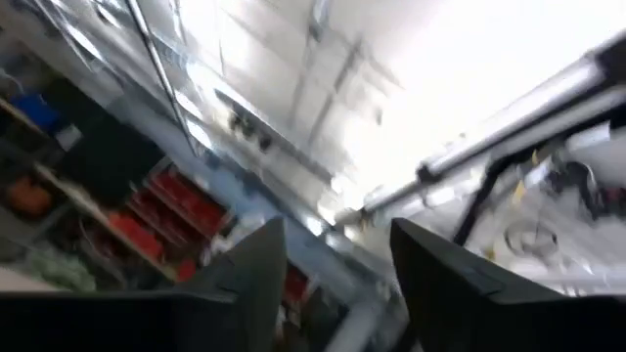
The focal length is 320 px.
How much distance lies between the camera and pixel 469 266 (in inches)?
2.73

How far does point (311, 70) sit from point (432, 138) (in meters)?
0.91

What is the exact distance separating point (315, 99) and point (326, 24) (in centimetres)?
71.2

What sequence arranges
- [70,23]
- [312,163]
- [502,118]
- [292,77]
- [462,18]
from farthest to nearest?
[70,23] → [312,163] → [292,77] → [502,118] → [462,18]

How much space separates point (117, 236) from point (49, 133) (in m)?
0.96

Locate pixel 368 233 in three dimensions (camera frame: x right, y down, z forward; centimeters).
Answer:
(63.7, 65.0, 380.6)

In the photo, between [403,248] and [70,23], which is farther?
[70,23]

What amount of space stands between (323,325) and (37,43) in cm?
469.0

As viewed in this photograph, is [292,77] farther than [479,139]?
Yes

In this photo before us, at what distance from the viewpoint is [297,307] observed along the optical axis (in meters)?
4.09

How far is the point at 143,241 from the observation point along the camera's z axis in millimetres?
2491

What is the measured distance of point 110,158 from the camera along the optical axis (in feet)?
9.55

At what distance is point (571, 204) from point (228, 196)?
10.139ft

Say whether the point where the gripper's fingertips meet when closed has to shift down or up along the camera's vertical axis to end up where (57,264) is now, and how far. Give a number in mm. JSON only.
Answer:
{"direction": "down", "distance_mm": 128}

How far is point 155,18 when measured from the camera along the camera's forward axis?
2614 millimetres

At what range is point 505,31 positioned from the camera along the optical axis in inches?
49.03

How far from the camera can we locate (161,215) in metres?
2.98

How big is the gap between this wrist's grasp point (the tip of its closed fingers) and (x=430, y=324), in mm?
40

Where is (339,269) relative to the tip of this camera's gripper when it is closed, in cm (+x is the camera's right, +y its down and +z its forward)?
(33.2, 123.3, 428.4)

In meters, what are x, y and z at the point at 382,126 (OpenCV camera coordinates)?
(0.470, -0.364, 2.198)

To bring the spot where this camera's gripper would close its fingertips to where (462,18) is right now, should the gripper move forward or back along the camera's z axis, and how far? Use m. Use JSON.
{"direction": "forward", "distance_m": 1.177}

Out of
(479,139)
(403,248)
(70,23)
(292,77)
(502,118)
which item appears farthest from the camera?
(70,23)

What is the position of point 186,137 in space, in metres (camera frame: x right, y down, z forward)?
(-1.592, -0.515, 3.905)

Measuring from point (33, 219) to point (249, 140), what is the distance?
6.866 feet

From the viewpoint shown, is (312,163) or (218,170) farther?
(218,170)

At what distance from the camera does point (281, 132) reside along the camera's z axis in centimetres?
299.5

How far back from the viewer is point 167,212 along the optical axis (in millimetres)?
3050
